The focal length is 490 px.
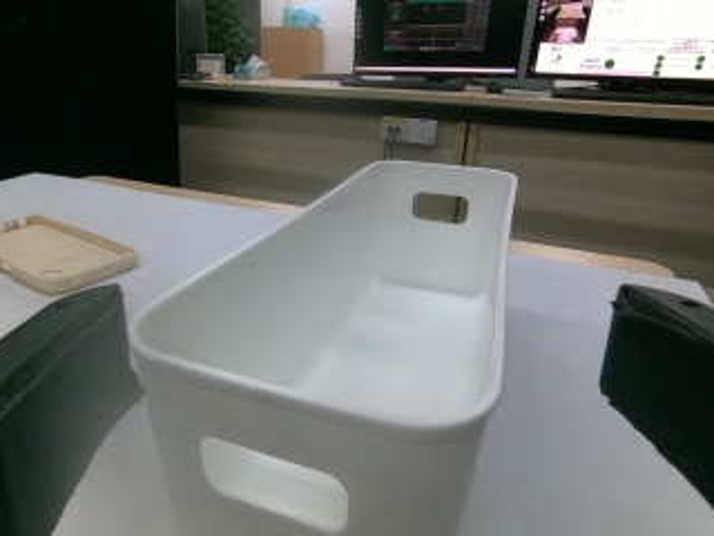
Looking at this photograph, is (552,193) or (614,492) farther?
(552,193)

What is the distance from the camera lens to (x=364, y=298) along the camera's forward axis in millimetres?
354

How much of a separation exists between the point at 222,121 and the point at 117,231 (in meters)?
1.381

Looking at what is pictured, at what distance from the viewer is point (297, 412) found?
0.107 meters

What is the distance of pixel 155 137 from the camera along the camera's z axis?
142.1 centimetres

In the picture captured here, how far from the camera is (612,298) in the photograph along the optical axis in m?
0.388

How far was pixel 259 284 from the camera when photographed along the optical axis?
199 mm

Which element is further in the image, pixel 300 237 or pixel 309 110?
pixel 309 110

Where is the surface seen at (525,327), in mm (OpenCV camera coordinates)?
(115, 41, 341)

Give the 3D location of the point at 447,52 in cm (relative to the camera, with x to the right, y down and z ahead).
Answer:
(31.6, -76.2, 173.5)

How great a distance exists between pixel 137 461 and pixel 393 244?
0.231 metres

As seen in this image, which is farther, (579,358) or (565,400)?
(579,358)

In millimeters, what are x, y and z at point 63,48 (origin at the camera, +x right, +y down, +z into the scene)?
(-891, -668, 1396)

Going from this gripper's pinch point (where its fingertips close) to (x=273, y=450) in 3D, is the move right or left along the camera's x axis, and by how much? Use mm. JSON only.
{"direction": "left", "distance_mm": 20}

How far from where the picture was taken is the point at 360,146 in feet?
5.246

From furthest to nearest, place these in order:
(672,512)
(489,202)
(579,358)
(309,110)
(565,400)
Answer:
(309,110), (489,202), (579,358), (565,400), (672,512)

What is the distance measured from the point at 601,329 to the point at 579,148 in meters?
1.243

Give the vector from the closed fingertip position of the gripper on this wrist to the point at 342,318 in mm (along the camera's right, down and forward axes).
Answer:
(-10, 26, 204)

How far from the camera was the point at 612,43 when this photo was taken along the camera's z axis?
1.548m

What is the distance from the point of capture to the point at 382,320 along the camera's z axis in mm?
330

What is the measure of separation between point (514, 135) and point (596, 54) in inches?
16.25

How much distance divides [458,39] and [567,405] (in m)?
1.699

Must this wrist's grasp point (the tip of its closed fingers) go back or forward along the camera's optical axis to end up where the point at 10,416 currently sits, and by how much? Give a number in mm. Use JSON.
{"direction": "back", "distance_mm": 59}

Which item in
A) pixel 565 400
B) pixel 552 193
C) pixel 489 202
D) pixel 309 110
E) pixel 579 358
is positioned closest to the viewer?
pixel 565 400

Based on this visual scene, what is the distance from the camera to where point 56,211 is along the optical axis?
0.512m

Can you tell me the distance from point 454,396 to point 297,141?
151.6 cm

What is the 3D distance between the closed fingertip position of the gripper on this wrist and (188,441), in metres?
0.061
